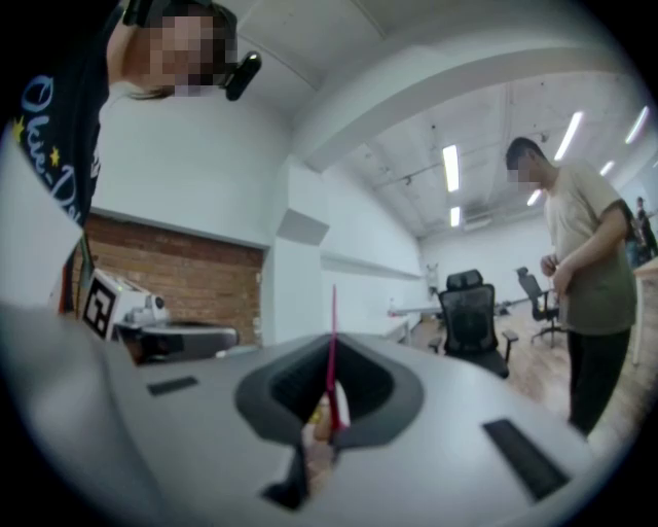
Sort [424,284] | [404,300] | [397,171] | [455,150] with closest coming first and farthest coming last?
[455,150]
[397,171]
[404,300]
[424,284]

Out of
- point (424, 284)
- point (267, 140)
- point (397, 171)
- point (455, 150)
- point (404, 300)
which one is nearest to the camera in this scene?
point (267, 140)

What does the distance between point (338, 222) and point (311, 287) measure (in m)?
0.919

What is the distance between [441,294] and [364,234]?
1287 millimetres

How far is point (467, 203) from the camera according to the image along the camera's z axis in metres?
3.671

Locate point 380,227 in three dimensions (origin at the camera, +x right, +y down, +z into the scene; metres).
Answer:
(0.926, -0.531, 2.807)

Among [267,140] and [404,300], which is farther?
[404,300]

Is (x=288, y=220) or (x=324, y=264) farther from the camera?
(x=324, y=264)

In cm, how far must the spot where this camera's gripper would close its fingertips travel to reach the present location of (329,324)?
148.3

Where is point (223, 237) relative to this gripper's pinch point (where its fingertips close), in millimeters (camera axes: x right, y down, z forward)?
(-644, -168, 717)

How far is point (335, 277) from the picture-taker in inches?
67.38

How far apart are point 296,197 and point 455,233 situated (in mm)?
6165

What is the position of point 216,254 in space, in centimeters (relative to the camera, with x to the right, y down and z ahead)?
(-73.8, -1.0, 86.3)

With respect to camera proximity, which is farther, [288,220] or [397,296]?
[397,296]

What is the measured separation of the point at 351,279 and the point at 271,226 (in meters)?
1.213

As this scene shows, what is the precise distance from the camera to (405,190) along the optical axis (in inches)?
130.37

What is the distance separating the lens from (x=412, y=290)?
4.037 metres

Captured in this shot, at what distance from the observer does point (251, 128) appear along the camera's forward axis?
110.8 cm

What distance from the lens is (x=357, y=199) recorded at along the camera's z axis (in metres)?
2.362

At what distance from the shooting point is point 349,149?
109.8 cm

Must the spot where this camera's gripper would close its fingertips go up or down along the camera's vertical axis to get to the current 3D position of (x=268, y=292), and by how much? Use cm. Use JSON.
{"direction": "down", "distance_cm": 18.6}

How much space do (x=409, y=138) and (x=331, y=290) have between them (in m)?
2.653

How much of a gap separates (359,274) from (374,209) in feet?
4.695

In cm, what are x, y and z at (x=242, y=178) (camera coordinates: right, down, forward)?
(-65.2, -56.7, 97.3)

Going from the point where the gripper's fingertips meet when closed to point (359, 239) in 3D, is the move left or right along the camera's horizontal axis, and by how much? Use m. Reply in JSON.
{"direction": "right", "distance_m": 0.378}

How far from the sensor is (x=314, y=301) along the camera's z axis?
113.1 cm

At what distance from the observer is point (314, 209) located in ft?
3.762
